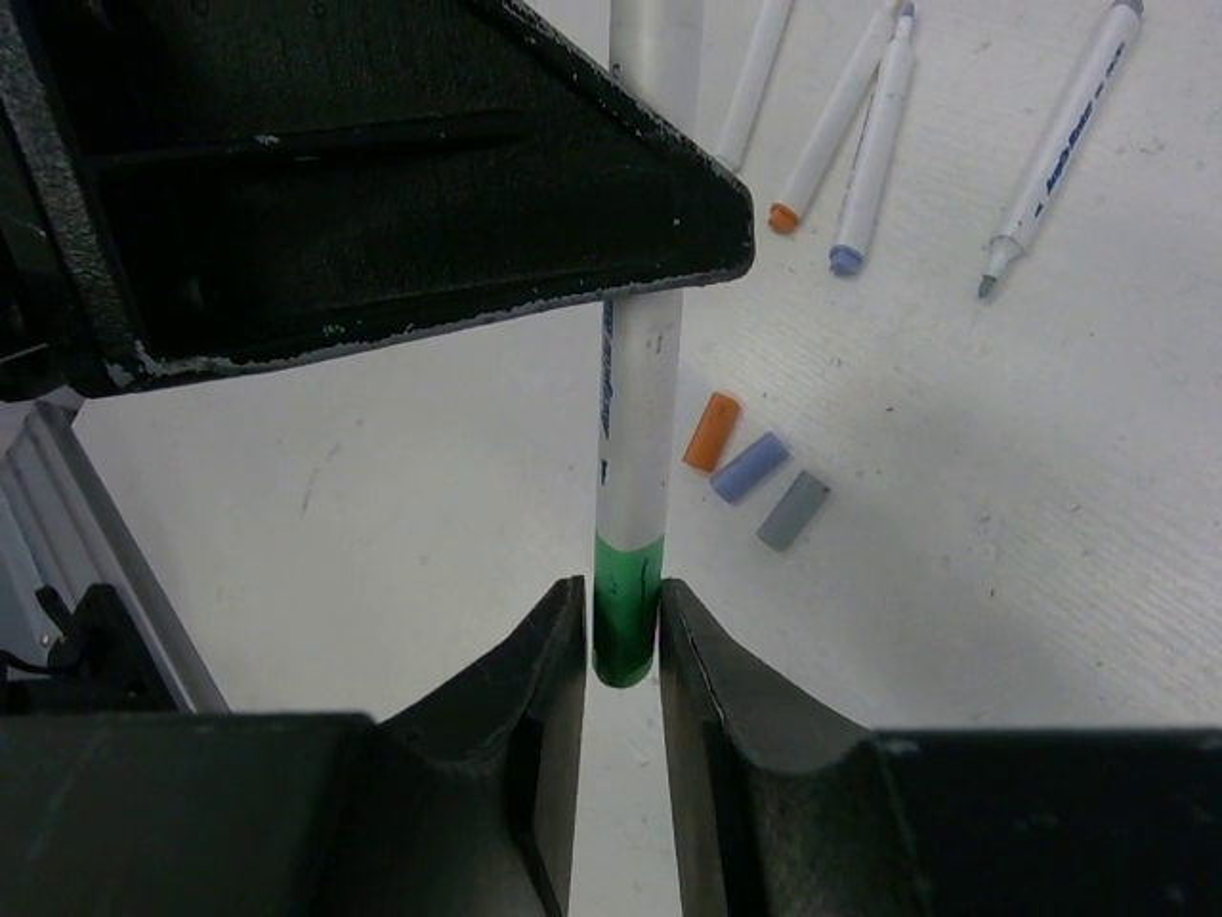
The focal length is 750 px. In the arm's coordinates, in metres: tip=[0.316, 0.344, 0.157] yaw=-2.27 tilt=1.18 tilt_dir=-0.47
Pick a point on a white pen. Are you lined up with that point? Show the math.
White pen: at (1100, 62)
Spot straight below the gripper: (814, 604)
Gap right in the picture ≈ 0.113 m
Gap up in the picture ≈ 0.178 m
Picture right, in the arm's axes = (cos(yaw), sin(yaw)) = (cos(-2.27), sin(-2.27)) = (-0.644, -0.765)
Picture up, in the arm's axes = (-sin(yaw), cos(yaw)) = (0.765, -0.644)
Move = gap right × picture right + gap up × picture up = 0.113 × (-0.644, -0.765) + 0.178 × (0.765, -0.644) = (0.063, -0.201) m
Goal = tip + move = (0.316, 0.344) + (0.063, -0.201) = (0.379, 0.143) m
Distance to move = √(0.063² + (-0.201)²) = 0.211 m
Lined up (within 0.02 m)? 0.211 ≥ 0.02, so no
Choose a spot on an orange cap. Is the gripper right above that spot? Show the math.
Orange cap: at (718, 419)
Spot straight below the gripper: (814, 604)
Gap right in the picture ≈ -0.031 m
Gap up in the picture ≈ 0.072 m
Picture right, in the arm's axes = (cos(yaw), sin(yaw)) = (cos(-2.27), sin(-2.27)) = (-0.644, -0.765)
Picture up, in the arm's axes = (-sin(yaw), cos(yaw)) = (0.765, -0.644)
Move = gap right × picture right + gap up × picture up = -0.031 × (-0.644, -0.765) + 0.072 × (0.765, -0.644) = (0.075, -0.023) m
Goal = tip + move = (0.316, 0.344) + (0.075, -0.023) = (0.391, 0.321) m
Distance to move = √(0.075² + (-0.023)²) = 0.078 m
Lined up (within 0.02 m)? 0.078 ≥ 0.02, so no
